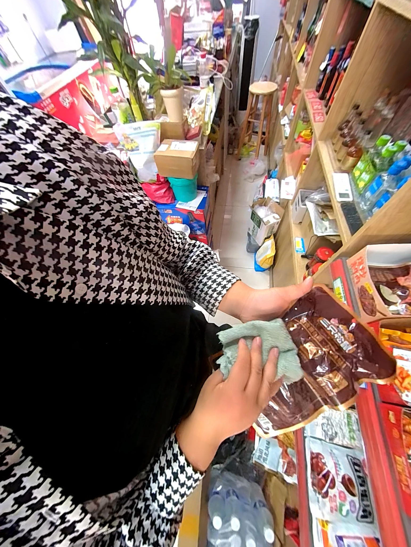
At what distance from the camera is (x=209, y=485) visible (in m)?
0.74

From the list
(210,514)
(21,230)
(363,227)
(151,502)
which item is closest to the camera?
(21,230)

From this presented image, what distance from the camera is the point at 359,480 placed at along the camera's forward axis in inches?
20.98

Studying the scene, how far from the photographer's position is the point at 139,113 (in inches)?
34.82

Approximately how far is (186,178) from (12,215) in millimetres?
905

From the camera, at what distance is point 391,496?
30.9 cm

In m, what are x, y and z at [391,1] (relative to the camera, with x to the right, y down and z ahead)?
(0.489, -0.717, 0.463)

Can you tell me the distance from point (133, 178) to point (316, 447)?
91.3cm

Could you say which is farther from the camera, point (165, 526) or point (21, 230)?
point (165, 526)

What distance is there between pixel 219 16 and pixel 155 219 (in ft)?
8.07

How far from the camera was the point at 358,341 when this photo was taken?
24.7 cm

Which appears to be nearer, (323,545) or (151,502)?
(151,502)

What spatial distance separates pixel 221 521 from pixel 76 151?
1.08 meters

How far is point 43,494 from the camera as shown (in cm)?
12.4

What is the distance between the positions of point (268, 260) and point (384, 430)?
3.812 feet

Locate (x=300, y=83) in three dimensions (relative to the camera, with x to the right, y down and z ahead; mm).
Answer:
(679, -1359, 1253)

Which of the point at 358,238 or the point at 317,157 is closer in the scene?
the point at 358,238

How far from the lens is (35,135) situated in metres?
0.14

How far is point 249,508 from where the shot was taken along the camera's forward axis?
0.65 m

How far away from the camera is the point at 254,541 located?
0.58 metres

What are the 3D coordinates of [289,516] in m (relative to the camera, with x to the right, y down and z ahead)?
(0.312, 0.901, 0.650)

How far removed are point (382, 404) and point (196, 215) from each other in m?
1.02

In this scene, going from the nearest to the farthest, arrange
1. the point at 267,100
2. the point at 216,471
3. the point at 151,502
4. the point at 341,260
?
1. the point at 151,502
2. the point at 341,260
3. the point at 216,471
4. the point at 267,100
